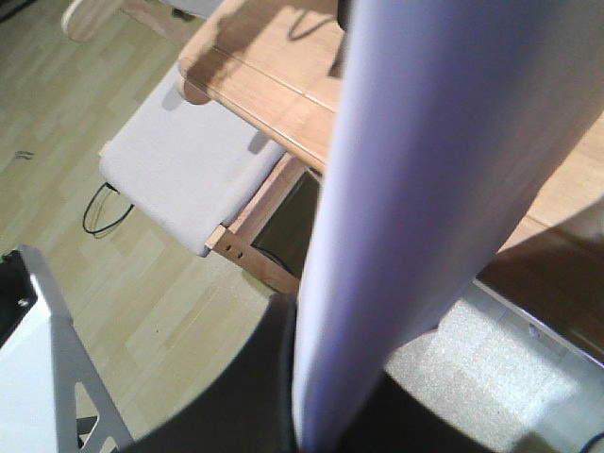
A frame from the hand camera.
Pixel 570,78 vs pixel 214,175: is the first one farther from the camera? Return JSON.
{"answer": false}

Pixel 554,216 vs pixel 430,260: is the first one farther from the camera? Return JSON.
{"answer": true}

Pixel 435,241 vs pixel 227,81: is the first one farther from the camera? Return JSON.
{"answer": false}

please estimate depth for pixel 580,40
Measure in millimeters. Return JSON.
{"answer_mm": 75}

